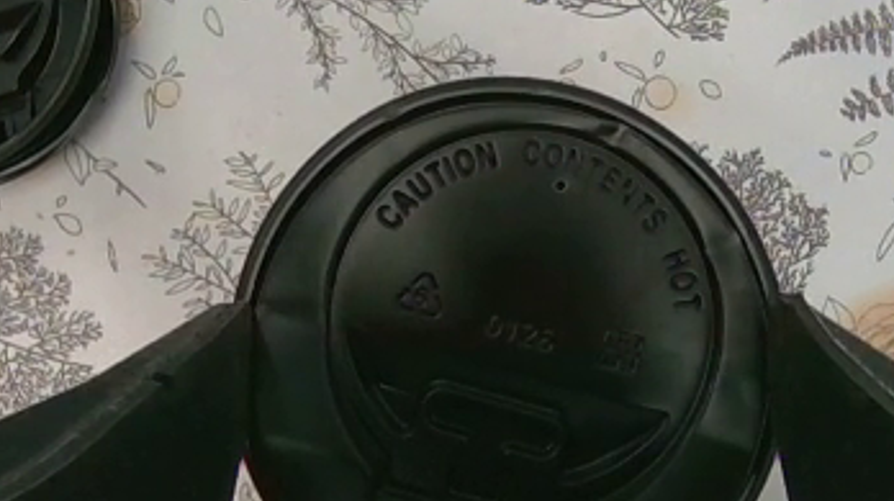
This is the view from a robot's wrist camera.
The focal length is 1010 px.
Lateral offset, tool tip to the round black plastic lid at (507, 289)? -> Left: 1 millimetre.
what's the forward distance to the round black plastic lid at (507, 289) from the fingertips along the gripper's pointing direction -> Roughly 5 millimetres.
